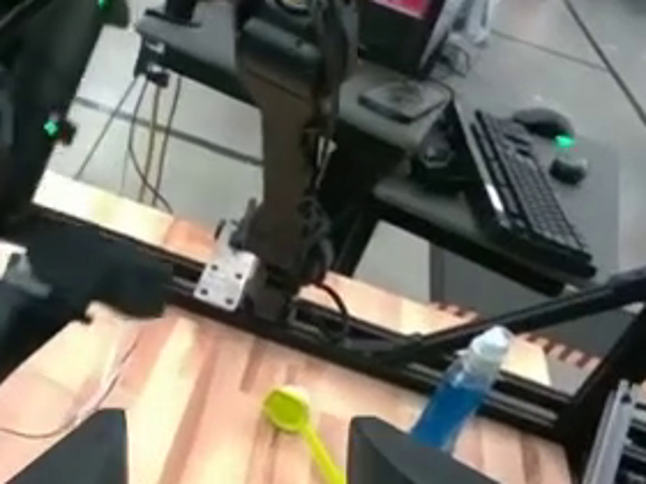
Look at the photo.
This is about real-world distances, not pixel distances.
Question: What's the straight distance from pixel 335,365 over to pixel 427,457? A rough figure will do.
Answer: 30 inches or so.

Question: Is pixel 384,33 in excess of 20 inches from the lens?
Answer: yep

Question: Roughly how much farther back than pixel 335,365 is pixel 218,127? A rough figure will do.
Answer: I'd say 95 inches.

